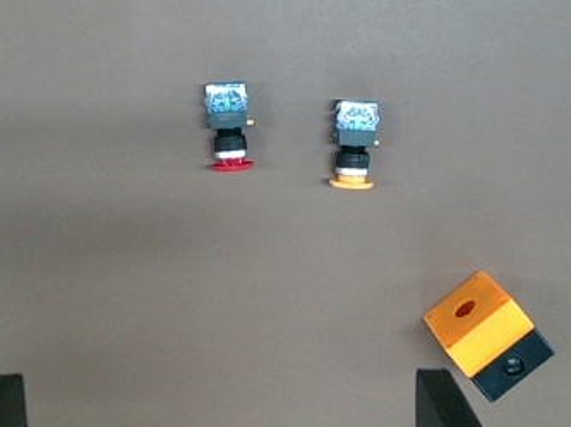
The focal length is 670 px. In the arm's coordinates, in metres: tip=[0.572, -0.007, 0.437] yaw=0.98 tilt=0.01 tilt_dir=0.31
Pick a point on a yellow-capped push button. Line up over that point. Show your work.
Yellow-capped push button: pixel (352, 148)
Going straight down, the gripper lands at: (242, 151)
Gap right in the image ≈ 0.097 m
Gap up in the image ≈ 0.000 m
Image right, in the arm's axes = (cos(yaw), sin(yaw)) = (cos(0.98), sin(0.98)) = (0.557, 0.830)
Image up, in the arm's axes = (-sin(yaw), cos(yaw)) = (-0.830, 0.557)
Move = gap right * image right + gap up * image up = 0.097 * (0.557, 0.830) + 0.000 * (-0.830, 0.557) = (0.054, 0.081) m
Target = tip + move = (0.572, -0.007) + (0.054, 0.081) = (0.626, 0.074) m
Distance to move = sqrt(0.054^2 + 0.081^2) = 0.097 m
Lined up before the move (within 0.02 m)? 0.097 >= 0.02, so no
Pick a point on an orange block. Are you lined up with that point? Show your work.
Orange block: pixel (484, 335)
Going straight down, the gripper lands at: (242, 151)
Gap right in the image ≈ 0.200 m
Gap up in the image ≈ -0.151 m
Image right, in the arm's axes = (cos(yaw), sin(yaw)) = (cos(0.98), sin(0.98)) = (0.557, 0.830)
Image up, in the arm's axes = (-sin(yaw), cos(yaw)) = (-0.830, 0.557)
Move = gap right * image right + gap up * image up = 0.200 * (0.557, 0.830) + (-0.151) * (-0.830, 0.557) = (0.237, 0.082) m
Target = tip + move = (0.572, -0.007) + (0.237, 0.082) = (0.809, 0.075) m
Distance to move = sqrt(0.237^2 + 0.082^2) = 0.251 m
Lined up (within 0.02 m)? 0.251 >= 0.02, so no
